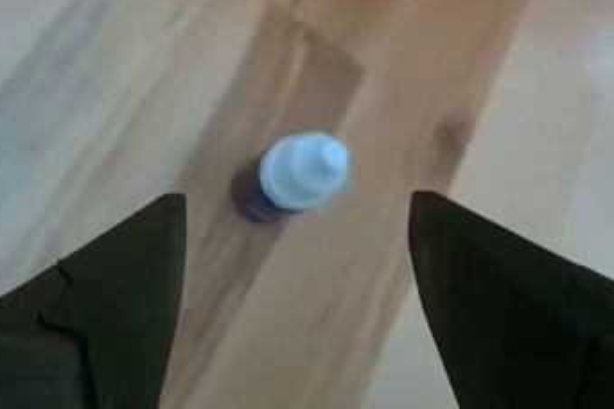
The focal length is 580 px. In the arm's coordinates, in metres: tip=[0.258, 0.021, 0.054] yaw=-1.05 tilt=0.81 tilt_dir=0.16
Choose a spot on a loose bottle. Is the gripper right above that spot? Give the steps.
Loose bottle: at (288, 176)
Going straight down, the gripper lands at: (212, 267)
Error right in the picture ≈ 0.006 m
Error up in the picture ≈ 0.016 m
Picture right, in the arm's axes = (cos(yaw), sin(yaw)) = (cos(-1.05), sin(-1.05)) = (0.498, -0.867)
Picture up, in the arm's axes = (-sin(yaw), cos(yaw)) = (0.867, 0.498)
Move = error right · picture right + error up · picture up = 0.006 · (0.498, -0.867) + 0.016 · (0.867, 0.498) = (0.017, 0.003) m
Goal = tip + move = (0.258, 0.021) + (0.017, 0.003) = (0.275, 0.024) m
Length of the move = √(0.017² + 0.003²) = 0.017 m
Lined up (within 0.02 m)? 0.017 < 0.02, so yes
